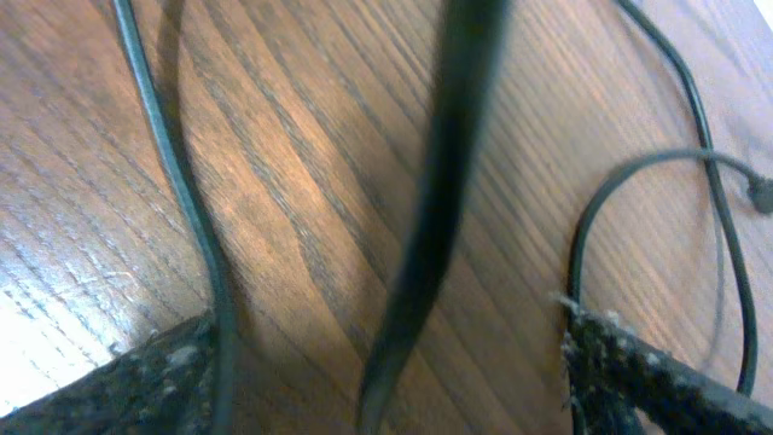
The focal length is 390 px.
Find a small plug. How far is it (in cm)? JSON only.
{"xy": [761, 186], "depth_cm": 21.9}
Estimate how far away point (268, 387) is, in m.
0.104
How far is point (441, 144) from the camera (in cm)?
13.9
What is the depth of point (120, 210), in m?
0.097
